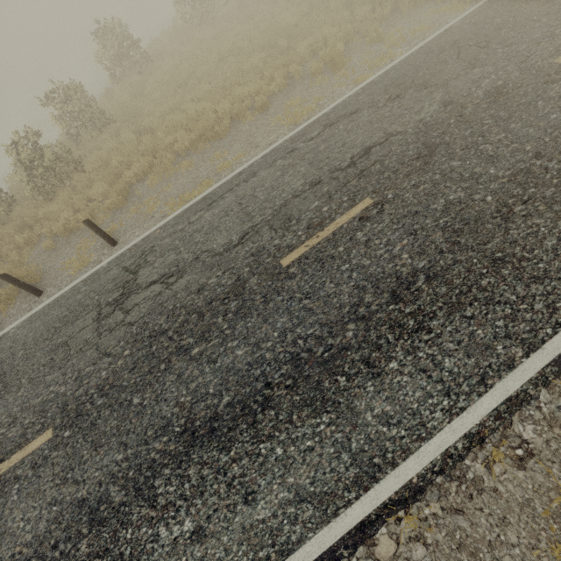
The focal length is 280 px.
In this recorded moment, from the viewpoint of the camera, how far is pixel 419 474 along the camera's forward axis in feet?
11.2

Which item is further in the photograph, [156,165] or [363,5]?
[363,5]

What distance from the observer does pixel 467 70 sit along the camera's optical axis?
682cm

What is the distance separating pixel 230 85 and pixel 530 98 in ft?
30.2

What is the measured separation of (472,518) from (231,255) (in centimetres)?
537

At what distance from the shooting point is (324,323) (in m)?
4.61

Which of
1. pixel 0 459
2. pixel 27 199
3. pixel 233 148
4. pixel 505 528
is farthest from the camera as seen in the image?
pixel 27 199

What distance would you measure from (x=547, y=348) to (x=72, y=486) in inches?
285

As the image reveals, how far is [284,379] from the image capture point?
436 cm

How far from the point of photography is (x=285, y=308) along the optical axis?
4965 millimetres

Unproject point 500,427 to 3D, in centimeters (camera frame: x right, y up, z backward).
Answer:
(274, -183, -349)

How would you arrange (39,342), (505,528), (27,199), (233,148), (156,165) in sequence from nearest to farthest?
(505,528) → (39,342) → (233,148) → (156,165) → (27,199)

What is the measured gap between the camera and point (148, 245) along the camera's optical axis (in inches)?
281

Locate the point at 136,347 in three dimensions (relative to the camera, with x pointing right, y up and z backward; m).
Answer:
(-2.82, -1.31, -5.49)

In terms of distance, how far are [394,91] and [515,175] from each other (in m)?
4.08

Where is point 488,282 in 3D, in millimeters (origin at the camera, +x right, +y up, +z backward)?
(3137, -33, -4227)

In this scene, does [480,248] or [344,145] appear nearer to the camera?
[480,248]

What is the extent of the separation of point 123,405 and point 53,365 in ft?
7.43

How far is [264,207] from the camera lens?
6.50 metres

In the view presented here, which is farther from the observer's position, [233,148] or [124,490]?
[233,148]

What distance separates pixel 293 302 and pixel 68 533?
4801mm

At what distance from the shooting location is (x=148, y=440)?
4.48 meters

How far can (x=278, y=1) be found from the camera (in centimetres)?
1361
